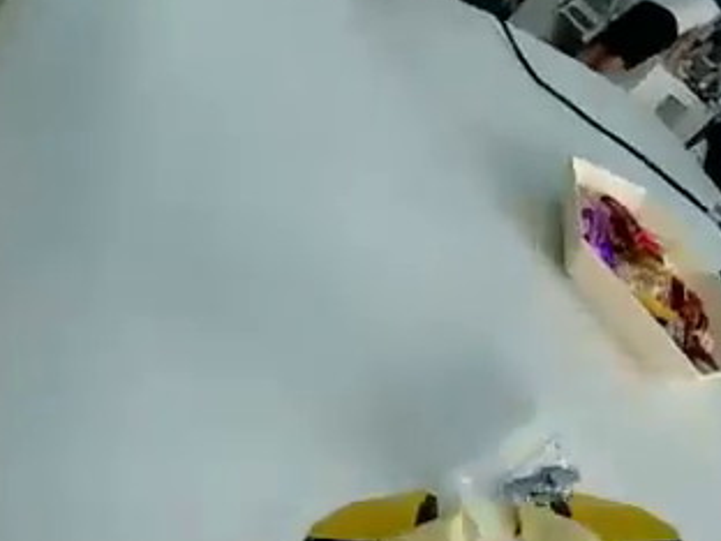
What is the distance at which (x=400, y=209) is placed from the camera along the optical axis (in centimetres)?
24.9

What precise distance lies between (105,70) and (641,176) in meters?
0.577

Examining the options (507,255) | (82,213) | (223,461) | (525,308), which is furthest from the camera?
(507,255)

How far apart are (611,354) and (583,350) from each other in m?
0.025

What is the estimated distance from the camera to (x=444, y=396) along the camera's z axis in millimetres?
186

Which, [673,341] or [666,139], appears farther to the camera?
[666,139]

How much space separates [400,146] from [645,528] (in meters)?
0.252

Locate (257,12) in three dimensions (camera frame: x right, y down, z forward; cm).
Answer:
(-8.6, -18.4, 31.7)

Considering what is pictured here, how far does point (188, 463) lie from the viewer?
0.130m

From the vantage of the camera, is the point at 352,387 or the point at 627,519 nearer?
the point at 627,519

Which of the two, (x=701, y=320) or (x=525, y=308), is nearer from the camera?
(x=525, y=308)

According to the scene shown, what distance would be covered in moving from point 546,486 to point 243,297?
5.36 inches

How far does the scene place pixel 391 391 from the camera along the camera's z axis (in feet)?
0.581

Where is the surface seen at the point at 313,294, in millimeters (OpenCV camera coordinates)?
(-19, 9, 191)

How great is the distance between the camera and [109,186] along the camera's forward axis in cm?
17.5

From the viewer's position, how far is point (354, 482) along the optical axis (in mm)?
148

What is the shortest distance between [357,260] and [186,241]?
74mm

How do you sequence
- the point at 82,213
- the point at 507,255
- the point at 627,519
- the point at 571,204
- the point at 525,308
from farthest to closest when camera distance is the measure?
the point at 571,204 > the point at 507,255 > the point at 525,308 > the point at 82,213 > the point at 627,519

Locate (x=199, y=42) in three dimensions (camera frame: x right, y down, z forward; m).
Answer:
(-0.104, -0.133, 0.261)

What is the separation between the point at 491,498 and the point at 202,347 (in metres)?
0.115

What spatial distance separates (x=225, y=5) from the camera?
11.91 inches

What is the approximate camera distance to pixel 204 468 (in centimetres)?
13.1

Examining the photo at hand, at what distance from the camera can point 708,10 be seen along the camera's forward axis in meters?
2.454
